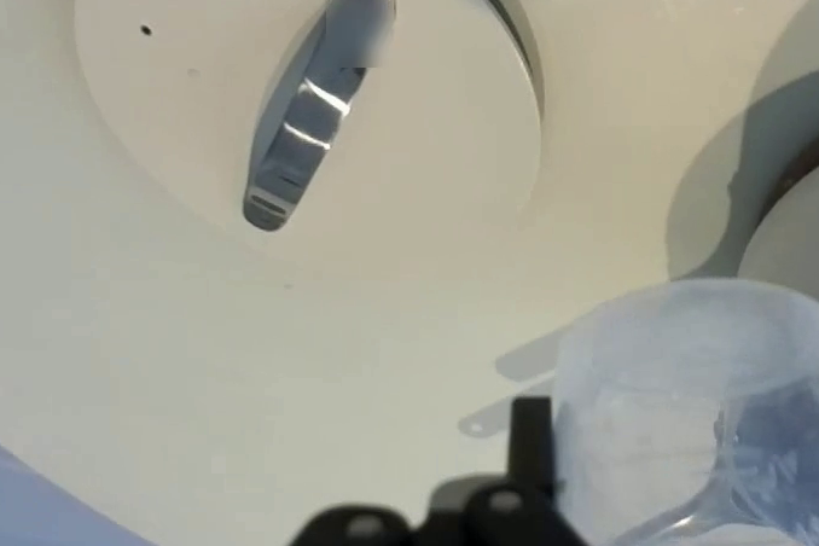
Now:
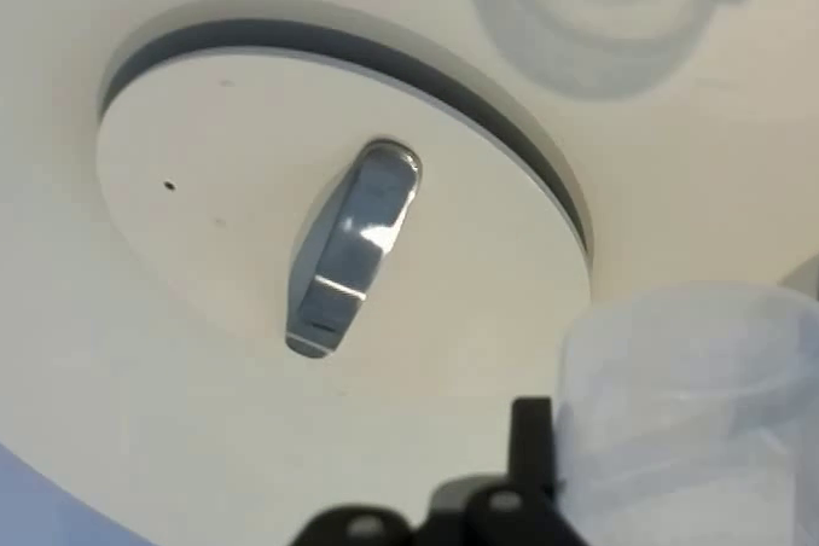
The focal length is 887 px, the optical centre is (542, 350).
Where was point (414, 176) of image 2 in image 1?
[389, 11]
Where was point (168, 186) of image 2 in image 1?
[144, 31]
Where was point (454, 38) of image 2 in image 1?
out of view
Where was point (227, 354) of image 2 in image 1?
[175, 243]
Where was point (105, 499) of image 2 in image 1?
[21, 435]
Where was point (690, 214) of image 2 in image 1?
[632, 69]
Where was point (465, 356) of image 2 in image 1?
[418, 226]
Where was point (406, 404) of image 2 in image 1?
[351, 296]
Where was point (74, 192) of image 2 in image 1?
[38, 50]
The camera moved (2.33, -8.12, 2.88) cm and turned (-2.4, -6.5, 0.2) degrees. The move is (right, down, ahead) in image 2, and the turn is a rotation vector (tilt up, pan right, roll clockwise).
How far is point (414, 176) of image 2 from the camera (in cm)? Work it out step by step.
Same point in image 1: (389, 11)
Lens distortion: small
Without the rotation = (389, 11) rotated by (2.4, 6.5, -0.2) degrees = (488, -27)
Disparity in y = -27 - 176 = -203 px
Pixels from centre = -27 - 350 = -377 px
Depth = (focal length * move down - pixels from centre * move ahead) / disparity = (887 * (-8.12) - (-377) * 2.88) / (-203) = (-7202.44 - (-1085.76)) / (-203) = -6116.68 / (-203) = 30.1 cm
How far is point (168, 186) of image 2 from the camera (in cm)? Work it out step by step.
Same point in image 1: (144, 31)
Lens distortion: small
Without the rotation = (144, 31) rotated by (2.4, 6.5, -0.2) degrees = (253, 4)
Disparity in y = 4 - 186 = -182 px
Pixels from centre = 4 - 350 = -346 px
Depth = (focal length * move down - pixels from centre * move ahead) / disparity = (887 * (-8.12) - (-346) * 2.88) / (-182) = (-7202.44 - (-996.48)) / (-182) = -6205.96 / (-182) = 34.1 cm
